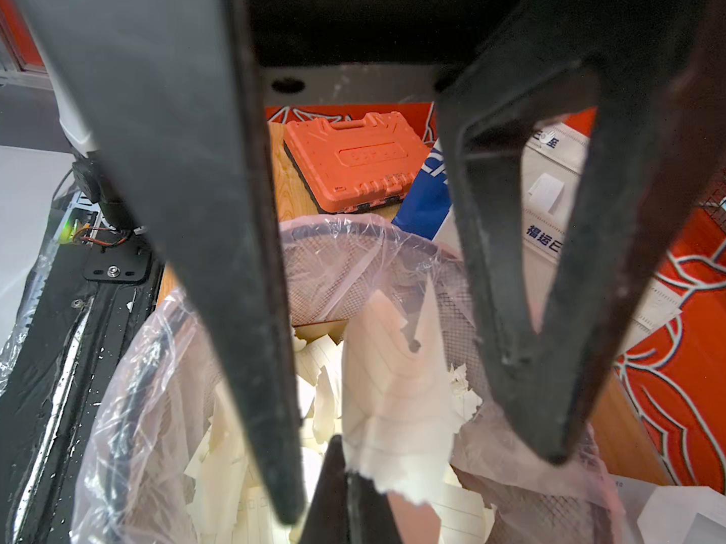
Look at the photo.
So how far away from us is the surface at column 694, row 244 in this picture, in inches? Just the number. 20.6
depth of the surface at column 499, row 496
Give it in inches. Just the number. 8.8
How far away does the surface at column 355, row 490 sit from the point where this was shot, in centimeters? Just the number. 7.4
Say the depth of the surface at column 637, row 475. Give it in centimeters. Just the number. 50.6
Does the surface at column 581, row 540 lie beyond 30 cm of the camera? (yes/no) no
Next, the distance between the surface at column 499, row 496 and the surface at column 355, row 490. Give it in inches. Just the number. 7.6
